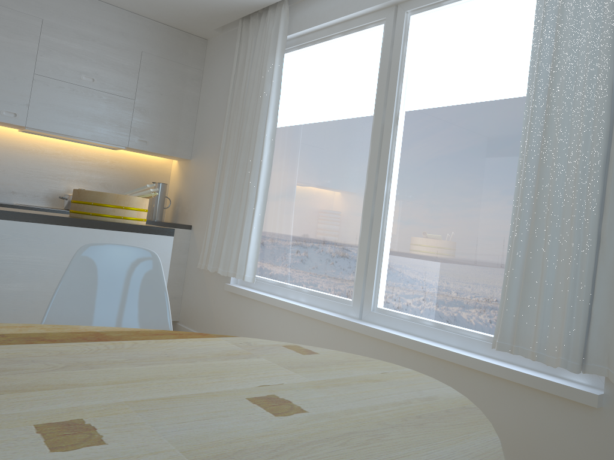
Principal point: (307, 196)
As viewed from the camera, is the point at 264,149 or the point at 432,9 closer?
the point at 432,9

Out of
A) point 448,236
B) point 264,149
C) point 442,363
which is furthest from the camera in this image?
point 264,149

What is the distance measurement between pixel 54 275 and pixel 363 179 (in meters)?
1.81

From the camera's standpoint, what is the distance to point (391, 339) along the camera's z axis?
2.77 m

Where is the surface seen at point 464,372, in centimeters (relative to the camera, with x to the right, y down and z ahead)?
(74, 82, 248)

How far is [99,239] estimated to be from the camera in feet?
8.09

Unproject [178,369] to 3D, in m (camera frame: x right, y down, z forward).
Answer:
(-0.24, 0.33, 1.01)

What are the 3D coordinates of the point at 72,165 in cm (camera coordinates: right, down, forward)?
(-205, -28, 465)

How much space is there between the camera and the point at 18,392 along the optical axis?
787 mm

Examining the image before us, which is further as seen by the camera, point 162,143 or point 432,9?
point 162,143

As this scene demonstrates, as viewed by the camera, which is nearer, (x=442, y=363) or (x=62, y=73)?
(x=442, y=363)

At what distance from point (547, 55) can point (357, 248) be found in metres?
1.52

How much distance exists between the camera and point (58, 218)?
2351 mm

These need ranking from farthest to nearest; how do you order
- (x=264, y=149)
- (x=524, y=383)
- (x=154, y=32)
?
1. (x=154, y=32)
2. (x=264, y=149)
3. (x=524, y=383)

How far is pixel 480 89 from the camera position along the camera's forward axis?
274 cm

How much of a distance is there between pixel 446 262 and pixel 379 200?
573 mm

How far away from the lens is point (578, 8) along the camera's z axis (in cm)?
223

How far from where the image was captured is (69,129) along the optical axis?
4257 millimetres

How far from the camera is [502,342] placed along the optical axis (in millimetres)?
2248

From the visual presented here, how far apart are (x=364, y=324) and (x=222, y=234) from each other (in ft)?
5.32

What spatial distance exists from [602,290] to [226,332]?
278 cm

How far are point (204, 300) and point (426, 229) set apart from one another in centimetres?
224

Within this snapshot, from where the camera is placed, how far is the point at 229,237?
13.1 feet
